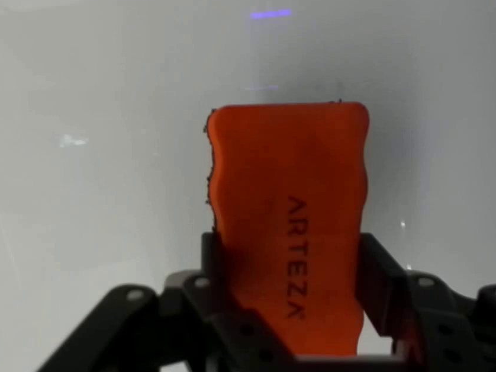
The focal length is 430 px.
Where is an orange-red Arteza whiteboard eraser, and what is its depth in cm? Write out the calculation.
Position in the image: (287, 178)
Edge pixels: (215, 228), (359, 228)
Size in the image = 359 − 215 = 144 px
Actual size ≈ 5.0 cm
Distance from the camera = focal length × actual size ÷ size in the image = 430 × 5.0 ÷ 144 = 14.9 cm
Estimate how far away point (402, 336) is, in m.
0.112
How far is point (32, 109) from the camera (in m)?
0.189
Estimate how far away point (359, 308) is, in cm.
15.8
